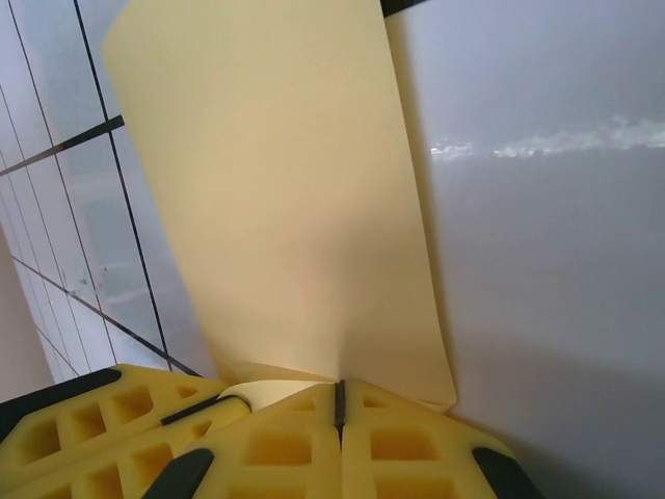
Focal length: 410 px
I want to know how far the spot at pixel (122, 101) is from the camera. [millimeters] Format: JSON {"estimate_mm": 131}
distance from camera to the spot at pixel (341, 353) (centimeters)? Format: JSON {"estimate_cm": 9.1}
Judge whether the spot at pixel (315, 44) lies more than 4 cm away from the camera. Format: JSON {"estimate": true}
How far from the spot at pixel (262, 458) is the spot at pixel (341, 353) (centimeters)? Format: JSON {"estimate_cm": 2.8}
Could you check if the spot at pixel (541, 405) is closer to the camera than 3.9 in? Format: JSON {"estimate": true}
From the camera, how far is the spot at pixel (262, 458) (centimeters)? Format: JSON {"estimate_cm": 7.0}
